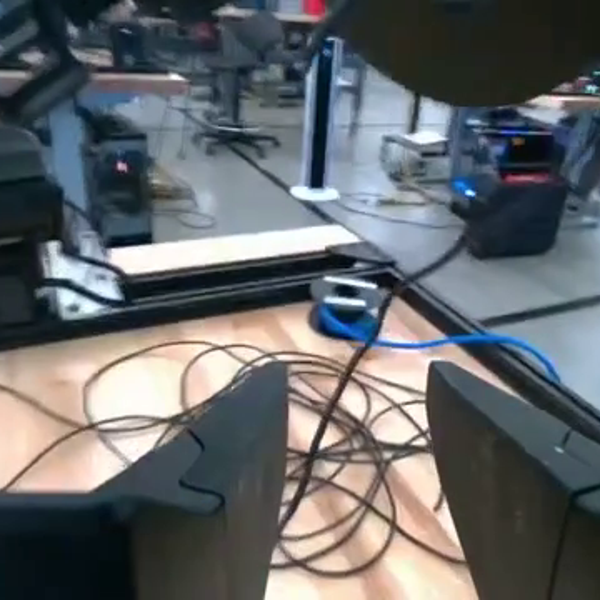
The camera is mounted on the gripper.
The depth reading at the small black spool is 515 millimeters.
